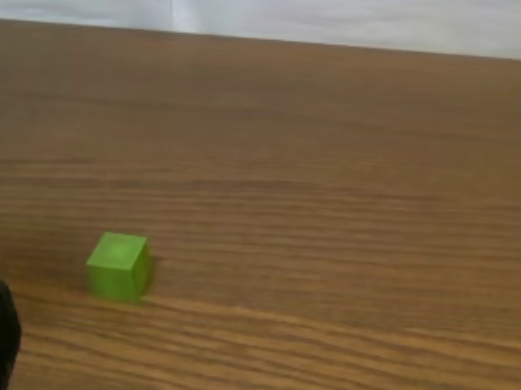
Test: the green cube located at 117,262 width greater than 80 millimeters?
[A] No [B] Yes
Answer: A
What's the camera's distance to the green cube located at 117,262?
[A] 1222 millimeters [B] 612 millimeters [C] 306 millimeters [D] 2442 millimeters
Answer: C
